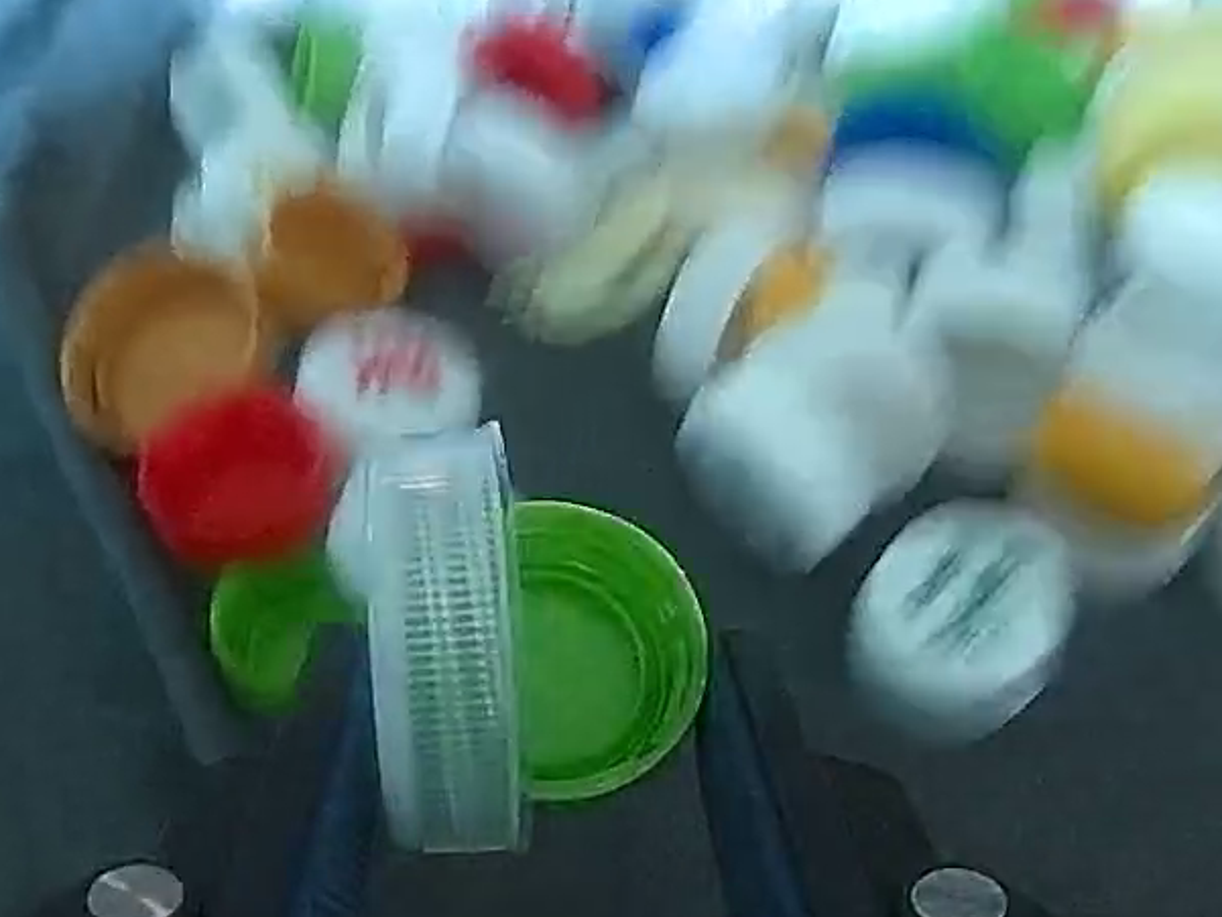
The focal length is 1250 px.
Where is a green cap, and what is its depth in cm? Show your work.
Location: (598, 649)
Edge pixels: (605, 516), (617, 790)
Span in pixels = √((617 - 605)² + (790 - 516)²) = 274 px
True span ≈ 2.6 cm
Depth = focal length · true span / span in pixels = 1250 · 2.6 / 274 = 11.9 cm
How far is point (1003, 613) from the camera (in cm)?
16.0
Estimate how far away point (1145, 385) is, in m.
0.168
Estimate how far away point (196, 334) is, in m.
0.220
